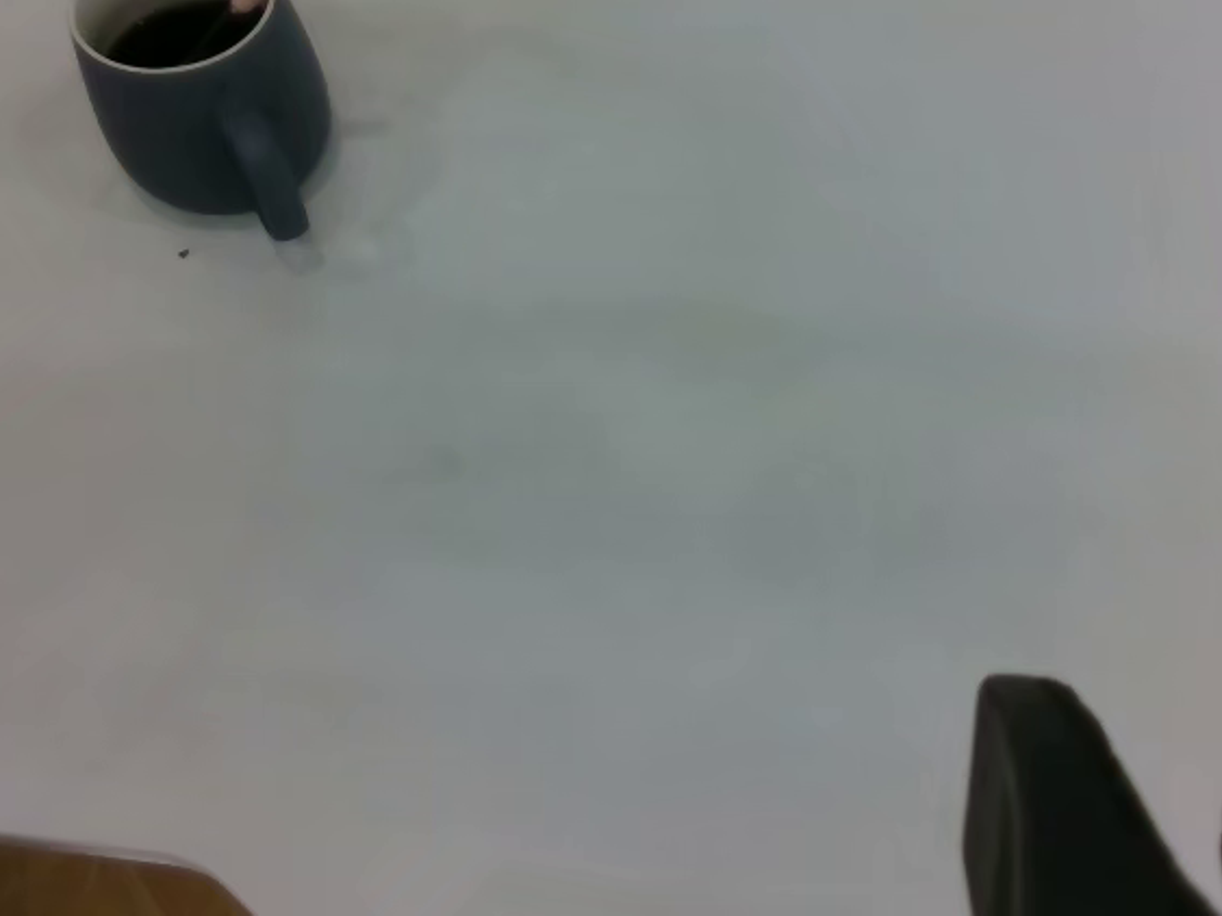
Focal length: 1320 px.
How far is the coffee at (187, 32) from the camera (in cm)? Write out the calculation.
Actual size ≈ 6.6 cm
Edges: (110, 48), (259, 18)
Apparent size = sqrt((259 - 110)^2 + (48 - 18)^2) = 152 px
Distance from the camera = focal length * actual size / apparent size = 1320 * 6.6 / 152 = 57.3 cm
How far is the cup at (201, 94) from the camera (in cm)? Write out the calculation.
Actual size ≈ 9.3 cm
Edges: (102, 132), (313, 53)
Apparent size = sqrt((313 - 102)^2 + (132 - 53)^2) = 225 px
Distance from the camera = focal length * actual size / apparent size = 1320 * 9.3 / 225 = 54.6 cm
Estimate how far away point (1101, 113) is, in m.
0.620
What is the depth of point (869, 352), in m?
0.554
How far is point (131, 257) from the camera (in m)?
0.573
